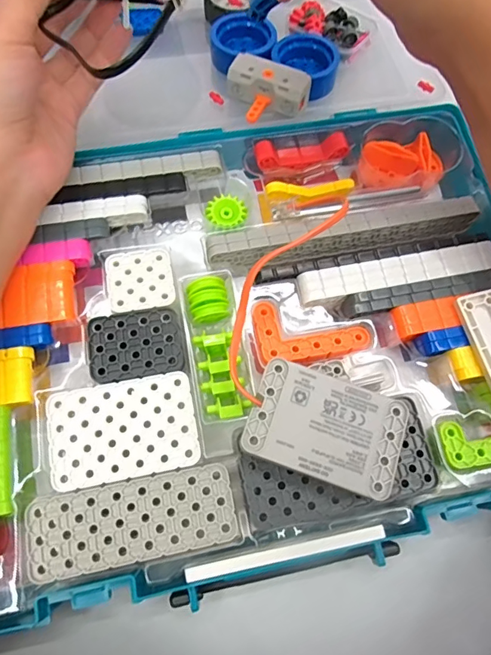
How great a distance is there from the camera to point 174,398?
0.25 m

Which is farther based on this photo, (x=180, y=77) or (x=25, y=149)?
(x=180, y=77)

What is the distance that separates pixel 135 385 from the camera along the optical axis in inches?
9.93

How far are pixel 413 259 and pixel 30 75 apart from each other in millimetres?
230

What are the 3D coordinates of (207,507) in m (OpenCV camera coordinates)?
(-0.019, 0.091, 0.235)

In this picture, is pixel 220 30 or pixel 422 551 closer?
pixel 422 551

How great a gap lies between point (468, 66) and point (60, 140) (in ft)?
0.70

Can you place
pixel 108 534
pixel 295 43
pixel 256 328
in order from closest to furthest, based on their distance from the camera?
pixel 108 534 → pixel 256 328 → pixel 295 43

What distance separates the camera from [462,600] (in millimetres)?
260

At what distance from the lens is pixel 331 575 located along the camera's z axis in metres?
0.27

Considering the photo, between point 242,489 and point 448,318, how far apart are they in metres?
0.15

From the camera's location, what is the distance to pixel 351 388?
0.781 ft

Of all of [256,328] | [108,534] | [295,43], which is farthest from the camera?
[295,43]

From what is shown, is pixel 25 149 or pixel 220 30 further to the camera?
pixel 220 30

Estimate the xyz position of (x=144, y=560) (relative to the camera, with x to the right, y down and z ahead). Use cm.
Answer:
(-4.9, 11.3, 22.6)

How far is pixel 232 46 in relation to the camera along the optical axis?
35.0 centimetres

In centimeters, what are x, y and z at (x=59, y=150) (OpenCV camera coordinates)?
(-10.4, -9.9, 25.9)

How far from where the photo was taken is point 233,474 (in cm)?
24.1

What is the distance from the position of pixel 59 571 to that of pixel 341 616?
0.15 m

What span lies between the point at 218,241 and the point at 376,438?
14.4 cm

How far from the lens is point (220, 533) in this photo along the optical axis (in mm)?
231

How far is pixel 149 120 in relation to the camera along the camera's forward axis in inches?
13.44

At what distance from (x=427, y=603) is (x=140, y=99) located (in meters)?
0.38
